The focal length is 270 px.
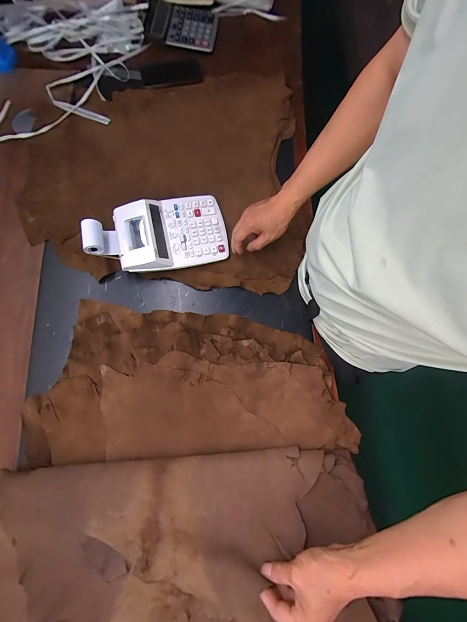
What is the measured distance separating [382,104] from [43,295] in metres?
0.672

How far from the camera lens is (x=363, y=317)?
1.119ft

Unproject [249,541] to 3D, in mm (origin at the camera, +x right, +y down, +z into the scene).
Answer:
(25, 348, 409)

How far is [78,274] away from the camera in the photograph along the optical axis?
0.583m

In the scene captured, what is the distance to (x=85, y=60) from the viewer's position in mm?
751

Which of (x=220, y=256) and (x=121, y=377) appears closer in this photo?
(x=121, y=377)

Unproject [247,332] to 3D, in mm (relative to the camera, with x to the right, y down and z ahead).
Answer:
(30, 45, 565)

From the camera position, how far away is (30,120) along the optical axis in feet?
2.299

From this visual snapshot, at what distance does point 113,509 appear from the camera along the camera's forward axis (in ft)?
1.425

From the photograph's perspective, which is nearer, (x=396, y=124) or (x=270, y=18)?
(x=396, y=124)

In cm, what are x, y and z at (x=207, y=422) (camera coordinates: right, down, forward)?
(-4.8, 20.5, 49.7)

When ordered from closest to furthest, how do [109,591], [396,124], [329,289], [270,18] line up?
[396,124], [329,289], [109,591], [270,18]

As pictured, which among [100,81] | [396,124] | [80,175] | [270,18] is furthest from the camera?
[270,18]

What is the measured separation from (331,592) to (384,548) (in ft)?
0.269

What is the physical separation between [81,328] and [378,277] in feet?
1.740

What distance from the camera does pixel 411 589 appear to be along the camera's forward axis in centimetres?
28.5

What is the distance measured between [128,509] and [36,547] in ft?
0.476

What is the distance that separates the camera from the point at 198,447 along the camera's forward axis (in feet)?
1.580

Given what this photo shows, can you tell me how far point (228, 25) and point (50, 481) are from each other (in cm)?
122.4

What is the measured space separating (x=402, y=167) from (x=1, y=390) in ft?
2.380

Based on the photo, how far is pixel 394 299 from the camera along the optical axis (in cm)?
26.6

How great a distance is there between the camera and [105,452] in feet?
1.564

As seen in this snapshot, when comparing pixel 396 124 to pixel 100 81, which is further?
pixel 100 81
